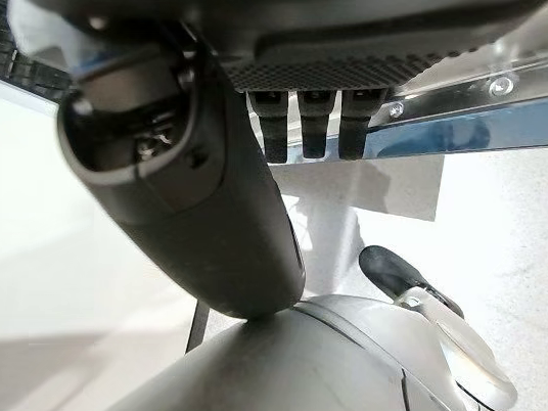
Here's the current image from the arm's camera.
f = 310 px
The distance from the camera to the spot at (269,256) is 7.7 cm.
Straight-line distance, the spot at (409,398) to the spot at (247,278): 6.9 cm.
In this image, the depth of the spot at (177,246) is roughly 6.5 cm.
The spot at (338,395) appears at a camera distance of 7.8 cm.
